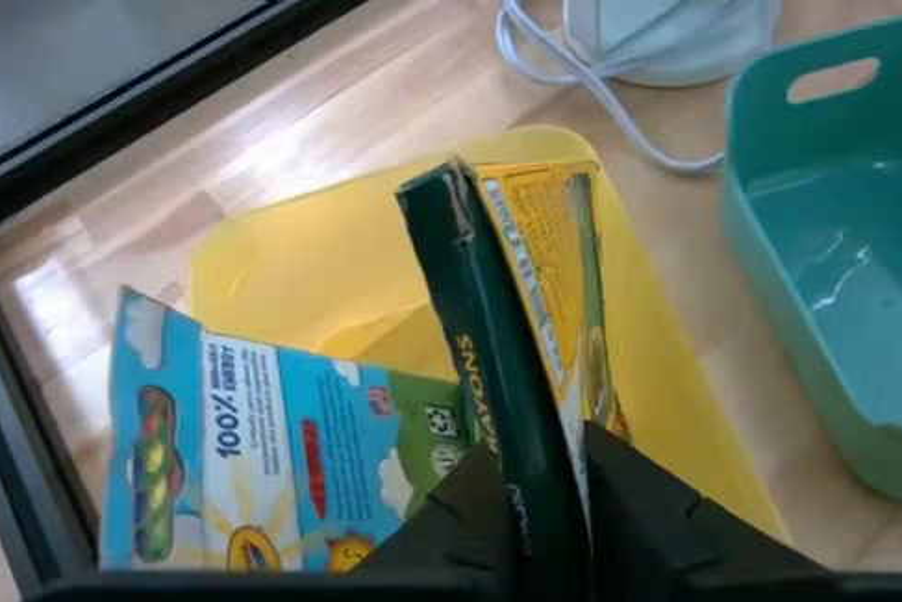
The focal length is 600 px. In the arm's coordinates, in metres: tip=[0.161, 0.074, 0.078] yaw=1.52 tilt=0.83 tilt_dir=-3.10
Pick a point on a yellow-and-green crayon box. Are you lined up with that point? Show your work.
Yellow-and-green crayon box: at (515, 317)
Going straight down, the gripper lands at: (547, 443)
Error right in the picture: about -0.002 m
Error up in the picture: about 0.002 m
Picture right, in the arm's axes = (cos(yaw), sin(yaw)) = (cos(1.52), sin(1.52)) = (0.051, 0.999)
Picture up, in the arm's axes = (-sin(yaw), cos(yaw)) = (-0.999, 0.051)
Move = error right * picture right + error up * picture up = -0.002 * (0.051, 0.999) + 0.002 * (-0.999, 0.051) = (-0.002, -0.002) m
Goal = tip + move = (0.161, 0.074) + (-0.002, -0.002) = (0.159, 0.072) m
Length of the move = sqrt((-0.002)^2 + (-0.002)^2) = 0.003 m
Lined up (within 0.02 m)? 0.003 < 0.02, so yes
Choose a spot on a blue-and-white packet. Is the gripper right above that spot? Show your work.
Blue-and-white packet: at (247, 462)
Going straight down, the gripper lands at: (547, 443)
Error right in the picture: about -0.068 m
Error up in the picture: about 0.005 m (as if seen from straight overhead; perspective puts the point's pixel below the landing spot)
Picture right, in the arm's axes = (cos(yaw), sin(yaw)) = (cos(1.52), sin(1.52)) = (0.051, 0.999)
Picture up, in the arm's axes = (-sin(yaw), cos(yaw)) = (-0.999, 0.051)
Move = error right * picture right + error up * picture up = -0.068 * (0.051, 0.999) + 0.005 * (-0.999, 0.051) = (-0.008, -0.068) m
Goal = tip + move = (0.161, 0.074) + (-0.008, -0.068) = (0.153, 0.006) m
Length of the move = sqrt((-0.008)^2 + (-0.068)^2) = 0.068 m
Lined up (within 0.02 m)? 0.068 >= 0.02, so no
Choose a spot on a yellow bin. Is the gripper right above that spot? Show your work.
Yellow bin: at (321, 278)
Going straight down, the gripper lands at: (547, 443)
Error right in the picture: about -0.089 m
Error up in the picture: about 0.101 m
Picture right, in the arm's axes = (cos(yaw), sin(yaw)) = (cos(1.52), sin(1.52)) = (0.051, 0.999)
Picture up, in the arm's axes = (-sin(yaw), cos(yaw)) = (-0.999, 0.051)
Move = error right * picture right + error up * picture up = -0.089 * (0.051, 0.999) + 0.101 * (-0.999, 0.051) = (-0.105, -0.084) m
Goal = tip + move = (0.161, 0.074) + (-0.105, -0.084) = (0.056, -0.010) m
Length of the move = sqrt((-0.105)^2 + (-0.084)^2) = 0.134 m
Lined up (within 0.02 m)? 0.134 >= 0.02, so no
